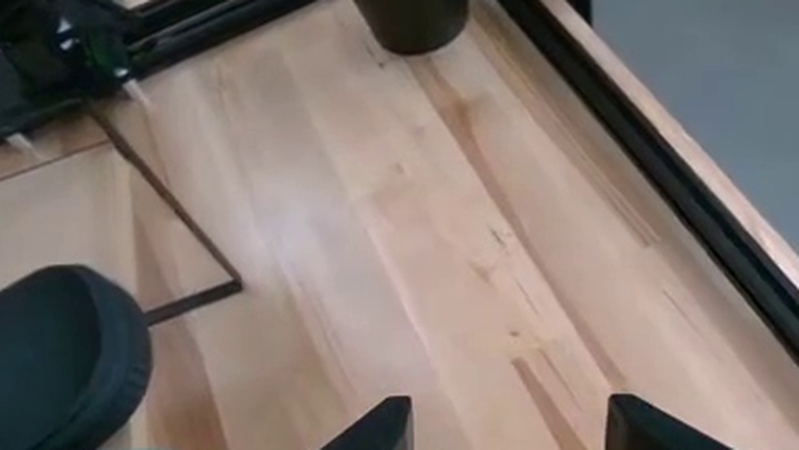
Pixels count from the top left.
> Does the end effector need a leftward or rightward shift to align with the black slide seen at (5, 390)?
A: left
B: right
A
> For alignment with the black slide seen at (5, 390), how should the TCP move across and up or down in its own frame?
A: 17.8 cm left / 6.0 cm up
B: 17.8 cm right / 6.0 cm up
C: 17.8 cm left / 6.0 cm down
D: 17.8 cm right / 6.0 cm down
C
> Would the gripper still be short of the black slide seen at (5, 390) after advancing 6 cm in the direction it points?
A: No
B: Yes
B
